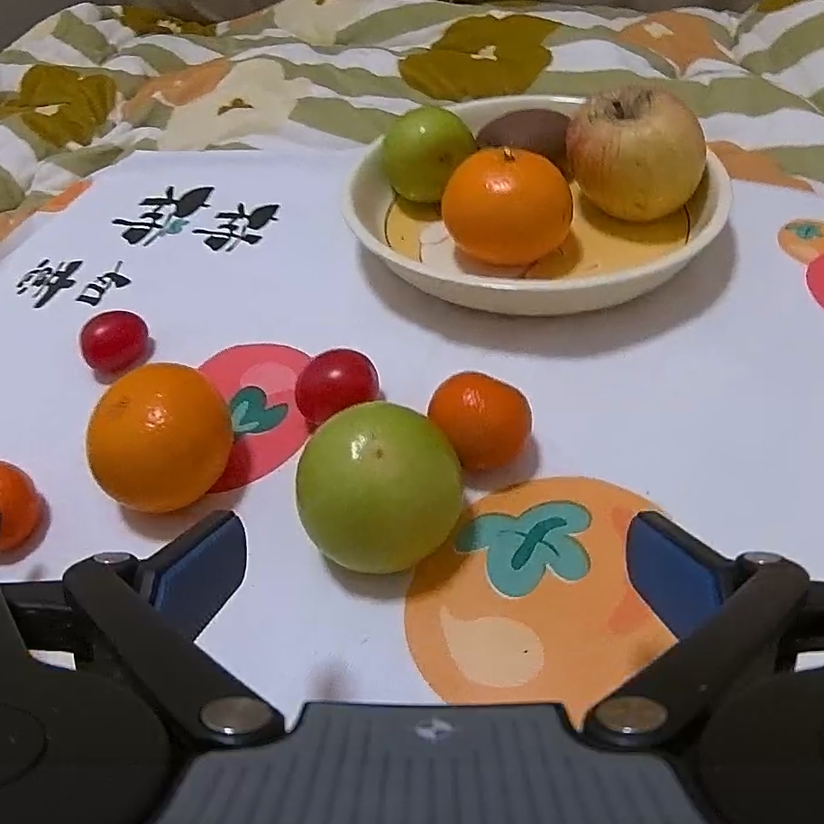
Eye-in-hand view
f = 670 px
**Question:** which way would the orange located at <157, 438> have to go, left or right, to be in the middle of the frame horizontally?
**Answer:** Right.

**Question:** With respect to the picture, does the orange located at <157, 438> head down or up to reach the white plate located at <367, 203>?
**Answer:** Up.

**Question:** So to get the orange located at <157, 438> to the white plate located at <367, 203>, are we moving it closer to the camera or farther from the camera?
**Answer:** Farther.

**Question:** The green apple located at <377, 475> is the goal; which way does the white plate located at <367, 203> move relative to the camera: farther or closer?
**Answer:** Closer.

